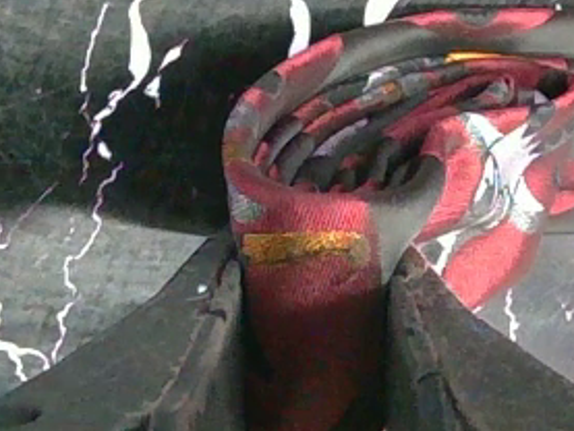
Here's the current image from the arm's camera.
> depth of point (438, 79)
~16.5 centimeters
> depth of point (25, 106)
~14.6 centimeters
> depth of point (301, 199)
~11.2 centimeters
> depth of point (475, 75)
~16.8 centimeters
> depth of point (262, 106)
~14.2 centimeters
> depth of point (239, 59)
~16.0 centimeters
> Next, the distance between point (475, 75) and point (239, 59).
~4.5 centimeters
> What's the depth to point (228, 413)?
~11.3 centimeters
